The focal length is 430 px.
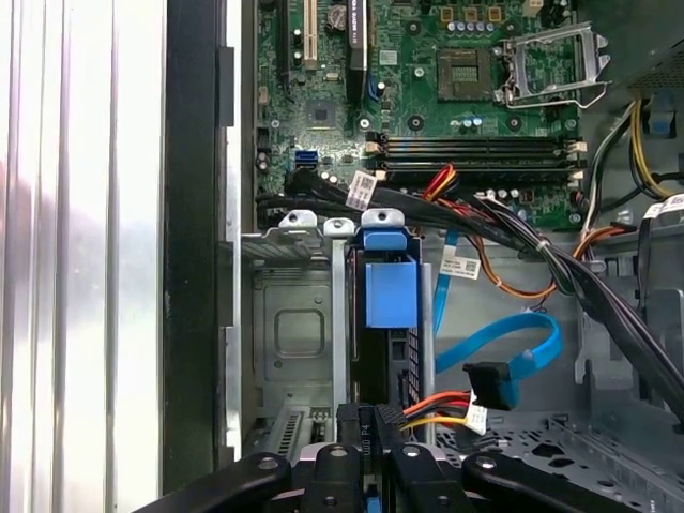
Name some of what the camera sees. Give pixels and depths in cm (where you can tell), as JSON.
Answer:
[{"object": "blue flat wire", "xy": [547, 346]}, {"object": "disk", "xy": [389, 293], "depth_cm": 17.2}]

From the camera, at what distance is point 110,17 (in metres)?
0.339

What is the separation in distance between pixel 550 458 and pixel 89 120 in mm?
412

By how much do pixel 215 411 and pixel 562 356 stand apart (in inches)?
10.92

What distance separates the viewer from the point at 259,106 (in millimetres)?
317

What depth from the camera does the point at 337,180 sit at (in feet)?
1.034

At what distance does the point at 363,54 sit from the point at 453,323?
201mm

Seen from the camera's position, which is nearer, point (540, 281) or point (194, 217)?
point (194, 217)

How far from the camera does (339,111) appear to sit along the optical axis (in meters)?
0.319

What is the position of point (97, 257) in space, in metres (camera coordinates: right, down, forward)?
(-0.190, 0.001, 0.328)

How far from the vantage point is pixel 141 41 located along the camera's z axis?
1.114 feet

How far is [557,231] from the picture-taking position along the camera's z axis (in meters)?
0.322

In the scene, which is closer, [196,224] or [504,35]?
[196,224]

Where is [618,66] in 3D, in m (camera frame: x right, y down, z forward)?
(0.188, -0.129, 0.288)

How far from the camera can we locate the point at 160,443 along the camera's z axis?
151mm

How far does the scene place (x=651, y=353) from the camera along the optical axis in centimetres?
20.6

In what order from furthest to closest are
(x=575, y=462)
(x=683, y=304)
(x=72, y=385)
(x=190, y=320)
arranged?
(x=72, y=385), (x=575, y=462), (x=683, y=304), (x=190, y=320)

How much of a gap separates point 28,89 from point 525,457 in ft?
1.488
